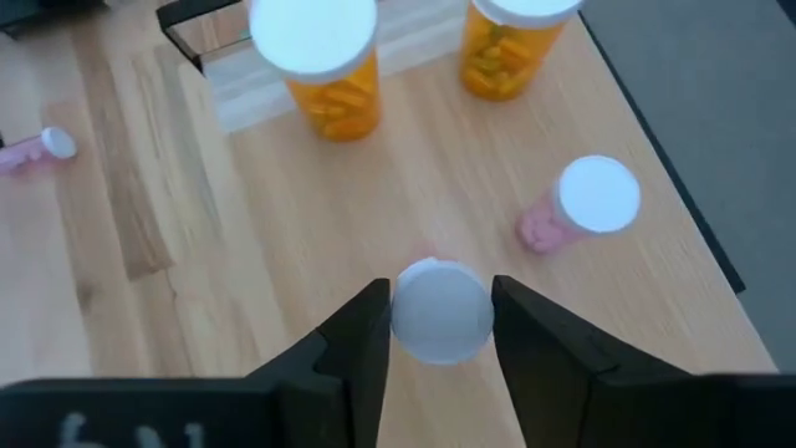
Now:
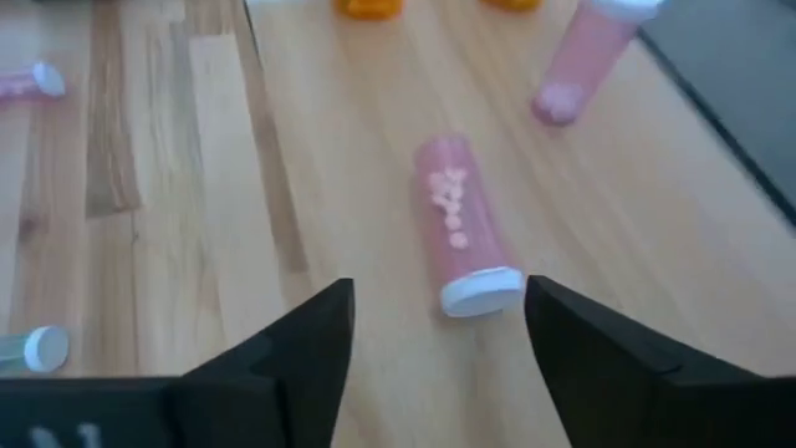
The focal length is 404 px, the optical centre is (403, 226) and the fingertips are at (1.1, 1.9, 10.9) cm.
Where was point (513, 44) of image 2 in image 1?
[498, 139]
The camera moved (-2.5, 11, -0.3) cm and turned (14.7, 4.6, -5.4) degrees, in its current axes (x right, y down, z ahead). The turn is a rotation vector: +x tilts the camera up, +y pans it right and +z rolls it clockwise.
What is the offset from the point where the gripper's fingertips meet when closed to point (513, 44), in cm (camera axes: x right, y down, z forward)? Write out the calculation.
Same point in image 1: (498, 139)
Lens distortion: small
Without the rotation = (498, 139) rotated by (-14.7, -4.6, 5.4) degrees = (465, 252)
Parallax in y = 252 - 44 = 208 px
Pixels from centre = 252 - 226 = 26 px
Depth = (focal length × move down - pixels from centre × move ahead) / parallax = (404 × 11 - 26 × (-0.3)) / 208 = (4444 - (-7.8)) / 208 = 4451.8 / 208 = 21.4 cm
Right of the camera = (x - centre x) × depth / focal length = (513 - 403) × 21.4 / 404 = 5.8 cm
Down from the camera = (y - centre y) × depth / focal length = (44 - 226) × 21.4 / 404 = -9.6 cm
From the fingertips = (right, down, depth) - fingertips = (5.8, -9.6, 21.4) - (1.1, 1.9, 10.9) = (4.7, -11.5, 10.5) cm
Is that point where the fingertips would close? no
